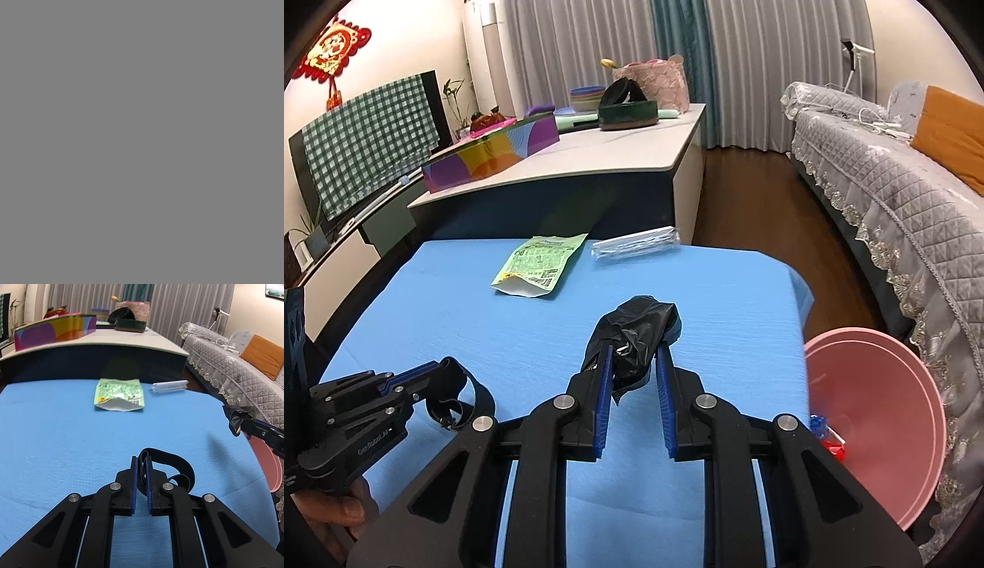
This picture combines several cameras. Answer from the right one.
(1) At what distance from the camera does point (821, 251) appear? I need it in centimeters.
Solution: ~76.5 cm
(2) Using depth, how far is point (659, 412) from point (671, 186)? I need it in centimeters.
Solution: ~23.3 cm
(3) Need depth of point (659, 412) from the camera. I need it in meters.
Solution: ~0.178 m
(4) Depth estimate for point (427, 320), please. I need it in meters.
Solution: ~0.284 m
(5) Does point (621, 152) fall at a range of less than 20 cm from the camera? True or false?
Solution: false
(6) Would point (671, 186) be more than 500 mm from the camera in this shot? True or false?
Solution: false
